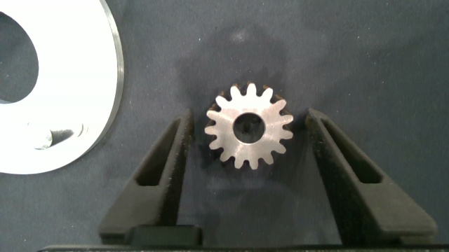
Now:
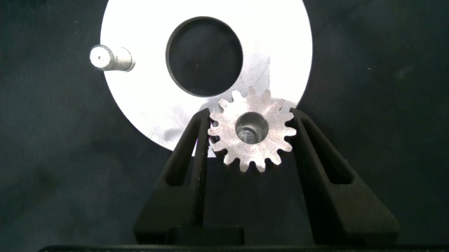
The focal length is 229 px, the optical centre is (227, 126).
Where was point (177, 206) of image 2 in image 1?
on the gripper
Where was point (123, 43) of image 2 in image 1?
out of view
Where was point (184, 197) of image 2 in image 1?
on the gripper
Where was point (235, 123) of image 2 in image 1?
moved
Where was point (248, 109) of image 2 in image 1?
moved
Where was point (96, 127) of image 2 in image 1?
out of view
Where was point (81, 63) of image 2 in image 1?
out of view
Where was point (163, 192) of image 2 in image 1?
on the gripper
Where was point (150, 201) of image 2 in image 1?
on the gripper
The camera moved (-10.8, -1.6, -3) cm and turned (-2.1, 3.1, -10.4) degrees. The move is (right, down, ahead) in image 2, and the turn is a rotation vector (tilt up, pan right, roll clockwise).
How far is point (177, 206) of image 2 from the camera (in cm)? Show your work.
Match in image 1: it moves with the camera, so can't triangulate
Estimated depth ~ 7.0 cm
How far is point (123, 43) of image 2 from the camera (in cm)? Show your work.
Match in image 1: out of view, so can't triangulate
Estimated depth ~ 14.7 cm
